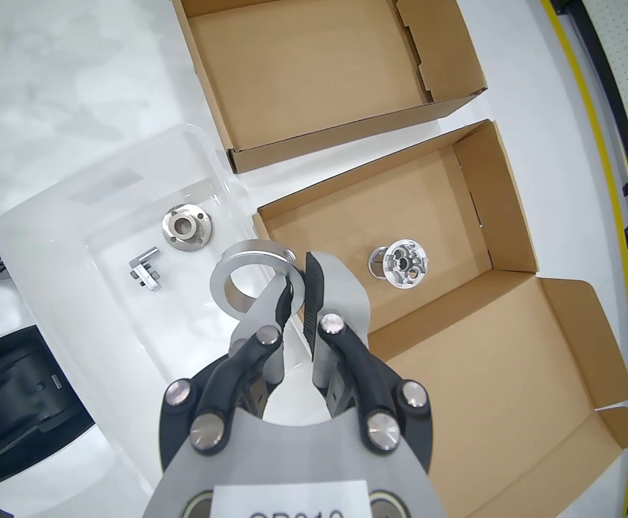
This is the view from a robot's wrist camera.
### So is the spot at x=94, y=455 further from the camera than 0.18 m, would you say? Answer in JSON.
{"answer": true}

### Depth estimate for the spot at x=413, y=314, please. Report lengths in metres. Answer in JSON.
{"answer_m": 0.319}

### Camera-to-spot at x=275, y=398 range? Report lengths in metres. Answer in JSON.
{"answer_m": 0.300}

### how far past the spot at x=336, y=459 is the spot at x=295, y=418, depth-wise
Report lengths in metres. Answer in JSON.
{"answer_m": 0.251}

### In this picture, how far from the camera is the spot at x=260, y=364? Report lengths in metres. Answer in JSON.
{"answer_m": 0.080}

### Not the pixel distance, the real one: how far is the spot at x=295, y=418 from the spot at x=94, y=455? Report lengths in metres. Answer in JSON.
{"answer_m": 0.261}

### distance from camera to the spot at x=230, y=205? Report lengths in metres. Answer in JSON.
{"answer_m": 0.290}

